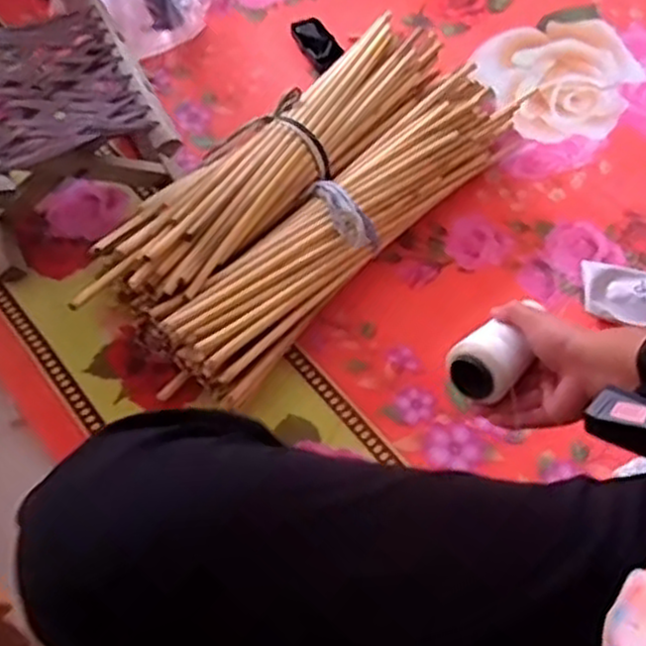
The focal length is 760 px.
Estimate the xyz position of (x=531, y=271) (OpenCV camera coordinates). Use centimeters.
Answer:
(26.6, -6.6, 96.4)

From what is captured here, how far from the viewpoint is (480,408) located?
0.630m

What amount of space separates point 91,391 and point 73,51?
412 mm

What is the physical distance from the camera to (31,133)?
0.827 meters

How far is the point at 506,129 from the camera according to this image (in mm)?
1086

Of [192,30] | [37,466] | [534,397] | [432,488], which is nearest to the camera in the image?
[432,488]

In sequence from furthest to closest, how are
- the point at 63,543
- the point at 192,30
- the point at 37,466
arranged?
the point at 192,30
the point at 37,466
the point at 63,543

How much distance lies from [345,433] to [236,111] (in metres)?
0.510

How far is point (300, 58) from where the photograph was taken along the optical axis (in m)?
1.127

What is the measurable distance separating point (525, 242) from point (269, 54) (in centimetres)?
48.4

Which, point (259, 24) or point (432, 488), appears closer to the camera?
point (432, 488)

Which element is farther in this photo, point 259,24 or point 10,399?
point 259,24

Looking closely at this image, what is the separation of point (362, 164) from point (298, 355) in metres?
0.238

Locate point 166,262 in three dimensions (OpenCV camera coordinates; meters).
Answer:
(-0.166, -0.066, 0.803)

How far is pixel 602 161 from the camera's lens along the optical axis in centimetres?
105.8

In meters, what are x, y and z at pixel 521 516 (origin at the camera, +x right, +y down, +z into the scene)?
(0.106, 0.103, 0.411)

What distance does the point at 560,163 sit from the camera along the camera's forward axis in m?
1.056

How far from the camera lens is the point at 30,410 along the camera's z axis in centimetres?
83.5

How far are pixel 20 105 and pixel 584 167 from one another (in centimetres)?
74.1

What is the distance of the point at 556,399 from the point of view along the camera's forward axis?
60.4 centimetres

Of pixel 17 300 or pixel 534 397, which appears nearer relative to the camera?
pixel 534 397

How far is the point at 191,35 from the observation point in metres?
1.130

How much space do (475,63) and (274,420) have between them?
1.988 ft
